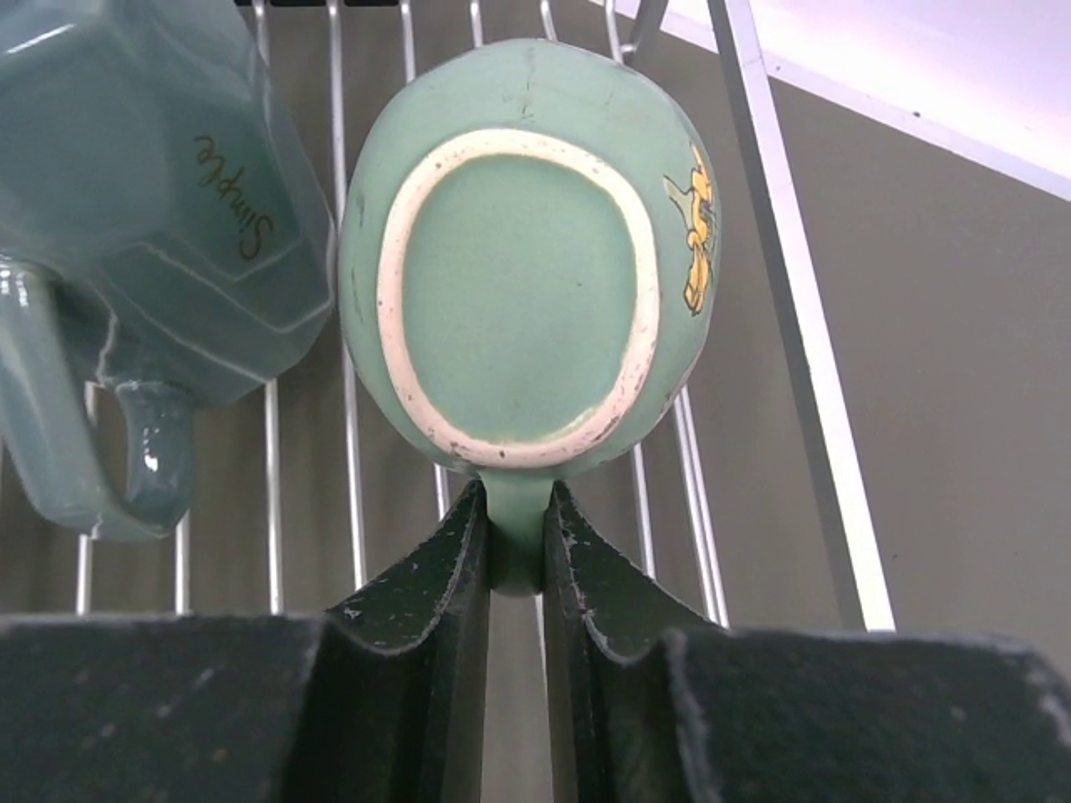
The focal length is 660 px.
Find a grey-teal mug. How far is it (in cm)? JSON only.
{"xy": [153, 201], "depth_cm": 10.7}
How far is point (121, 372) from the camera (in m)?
0.138
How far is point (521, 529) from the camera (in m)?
0.123
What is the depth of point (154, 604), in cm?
20.3
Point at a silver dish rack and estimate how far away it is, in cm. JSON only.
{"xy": [787, 335], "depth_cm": 15.5}
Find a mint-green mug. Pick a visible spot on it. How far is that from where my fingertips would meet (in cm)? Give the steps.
Where the fingertips would meet: at (519, 496), depth ~ 14.9 cm
Mint-green mug: at (521, 301), depth ~ 9.6 cm
Forward = object depth - fingertip depth = 9.6 - 14.9 = -5.3 cm
Right of the fingertips ~ 0.2 cm
Down from the fingertips ~ -3.6 cm
Straight-line distance = sqrt(forward**2 + right**2 + down**2) = sqrt((-5.3)**2 + 0.2**2 + (-3.6)**2) = 6.4 cm
